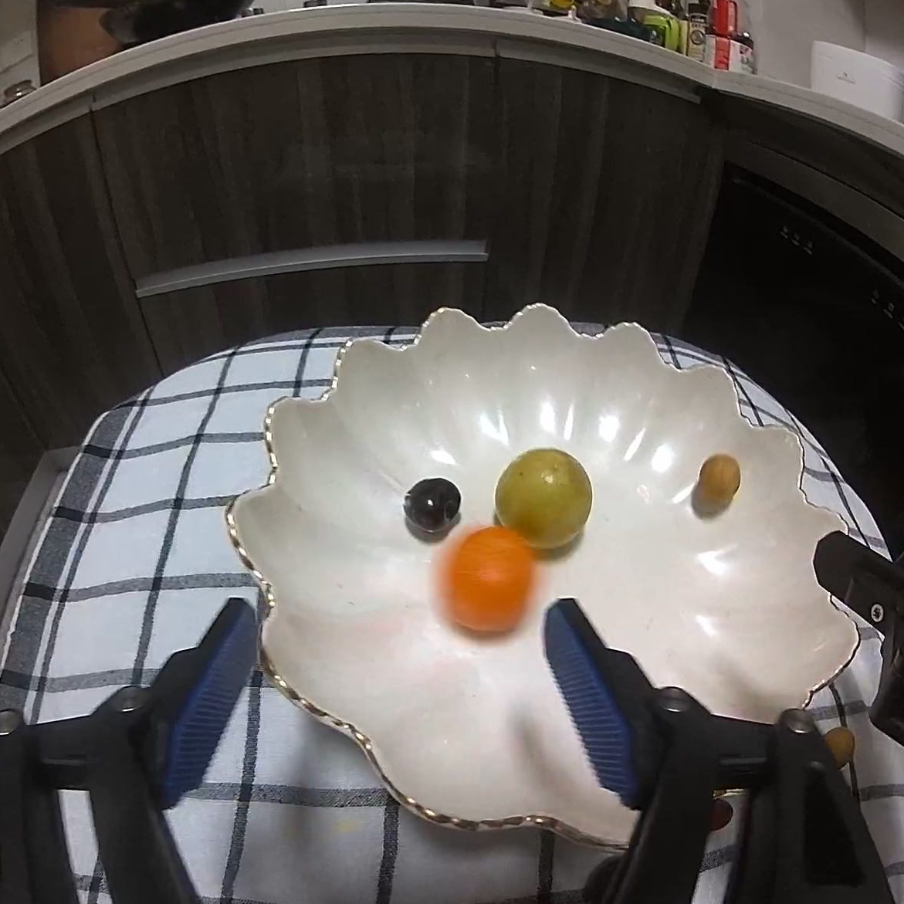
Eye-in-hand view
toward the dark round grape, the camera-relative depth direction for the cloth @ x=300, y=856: farther
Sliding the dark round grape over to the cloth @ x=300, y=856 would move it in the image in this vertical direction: down.
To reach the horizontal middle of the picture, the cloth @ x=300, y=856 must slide right.
